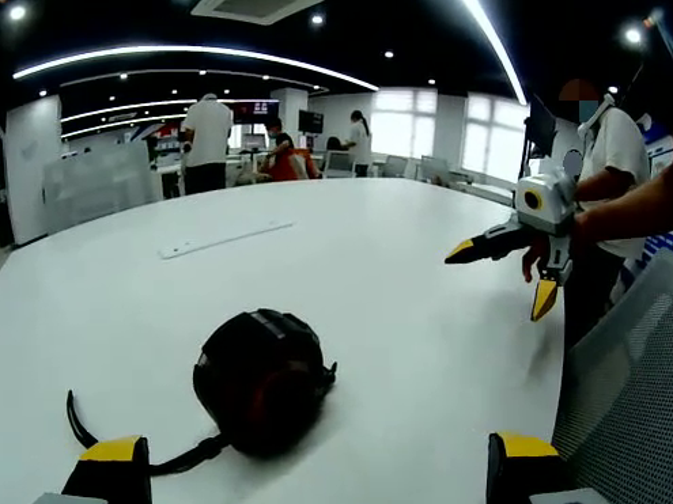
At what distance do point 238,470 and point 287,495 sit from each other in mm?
37

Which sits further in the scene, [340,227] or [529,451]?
[340,227]

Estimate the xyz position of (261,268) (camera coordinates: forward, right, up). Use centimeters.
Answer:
(42.0, -11.1, -2.3)

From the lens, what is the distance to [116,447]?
0.06 meters

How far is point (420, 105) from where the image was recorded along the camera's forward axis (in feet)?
17.71

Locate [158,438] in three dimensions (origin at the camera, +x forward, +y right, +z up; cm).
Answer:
(15.0, -13.4, -13.1)

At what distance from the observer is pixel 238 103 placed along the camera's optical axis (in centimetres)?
558.1

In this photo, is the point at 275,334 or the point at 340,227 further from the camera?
the point at 340,227

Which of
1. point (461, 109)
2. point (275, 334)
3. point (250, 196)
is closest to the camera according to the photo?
point (275, 334)

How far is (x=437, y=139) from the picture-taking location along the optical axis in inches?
209.19

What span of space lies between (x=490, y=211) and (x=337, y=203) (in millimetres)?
632

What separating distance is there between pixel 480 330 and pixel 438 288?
3.99 inches

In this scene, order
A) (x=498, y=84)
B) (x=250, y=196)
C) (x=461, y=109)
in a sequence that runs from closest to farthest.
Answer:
(x=250, y=196) → (x=498, y=84) → (x=461, y=109)

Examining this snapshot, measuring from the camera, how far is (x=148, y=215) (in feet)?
2.47

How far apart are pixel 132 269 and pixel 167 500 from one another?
40.6cm

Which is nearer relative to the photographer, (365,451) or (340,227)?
(365,451)

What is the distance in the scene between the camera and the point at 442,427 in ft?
0.59

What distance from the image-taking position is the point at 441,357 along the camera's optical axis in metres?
0.26

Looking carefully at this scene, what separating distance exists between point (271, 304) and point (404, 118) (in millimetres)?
6365

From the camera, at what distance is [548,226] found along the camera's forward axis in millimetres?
262

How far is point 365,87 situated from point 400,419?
23.096ft

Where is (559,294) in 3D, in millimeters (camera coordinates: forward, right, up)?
(412, 410, -58)

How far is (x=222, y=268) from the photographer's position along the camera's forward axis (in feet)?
1.37
